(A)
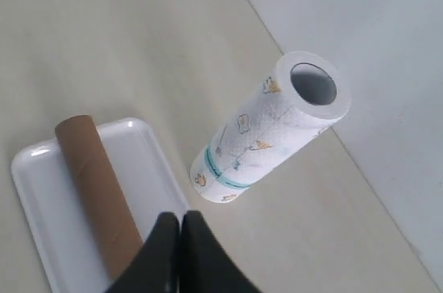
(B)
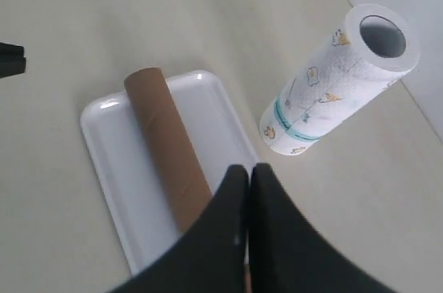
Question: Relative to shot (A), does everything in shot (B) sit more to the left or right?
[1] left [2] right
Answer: [2] right

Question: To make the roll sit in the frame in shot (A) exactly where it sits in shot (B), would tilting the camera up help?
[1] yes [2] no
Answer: [2] no

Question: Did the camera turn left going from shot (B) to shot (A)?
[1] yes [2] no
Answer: [2] no

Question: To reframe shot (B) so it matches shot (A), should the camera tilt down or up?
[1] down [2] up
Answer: [2] up

